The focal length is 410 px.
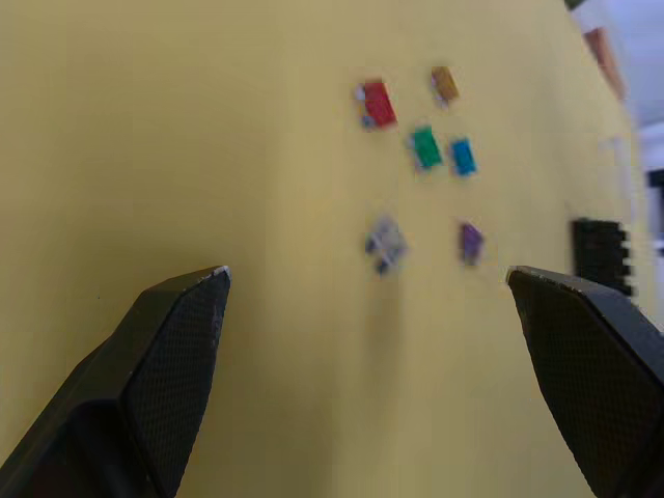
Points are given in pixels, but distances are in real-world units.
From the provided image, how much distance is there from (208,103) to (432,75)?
143 millimetres

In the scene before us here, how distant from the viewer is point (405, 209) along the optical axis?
17.6 cm

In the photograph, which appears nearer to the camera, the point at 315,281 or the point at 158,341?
the point at 158,341

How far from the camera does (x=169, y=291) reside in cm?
7.4

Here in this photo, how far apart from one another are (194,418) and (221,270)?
0.103ft

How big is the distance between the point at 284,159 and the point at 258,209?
0.021 metres

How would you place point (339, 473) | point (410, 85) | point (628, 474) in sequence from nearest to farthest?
point (628, 474) < point (339, 473) < point (410, 85)

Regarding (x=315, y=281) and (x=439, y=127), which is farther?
(x=439, y=127)

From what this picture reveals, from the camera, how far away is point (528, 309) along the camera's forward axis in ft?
0.303

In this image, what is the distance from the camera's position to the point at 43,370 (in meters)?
0.075

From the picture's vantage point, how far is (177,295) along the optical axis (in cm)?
7.2

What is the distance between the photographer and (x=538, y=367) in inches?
3.46

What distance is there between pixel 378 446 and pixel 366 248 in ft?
0.228

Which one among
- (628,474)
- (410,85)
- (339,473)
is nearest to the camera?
(628,474)

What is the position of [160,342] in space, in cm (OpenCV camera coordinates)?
(-2.7, 1.5, 6.4)

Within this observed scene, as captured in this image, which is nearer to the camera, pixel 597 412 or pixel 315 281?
pixel 597 412

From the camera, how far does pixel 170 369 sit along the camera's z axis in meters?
0.067

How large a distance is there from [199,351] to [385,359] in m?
0.086

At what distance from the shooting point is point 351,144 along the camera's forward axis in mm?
158

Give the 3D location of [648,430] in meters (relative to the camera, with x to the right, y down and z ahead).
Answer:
(0.046, 0.027, 0.059)

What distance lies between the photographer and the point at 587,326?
0.229ft

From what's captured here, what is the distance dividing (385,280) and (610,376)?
3.74 inches

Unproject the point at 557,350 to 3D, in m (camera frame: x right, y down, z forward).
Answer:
(0.044, 0.020, 0.080)
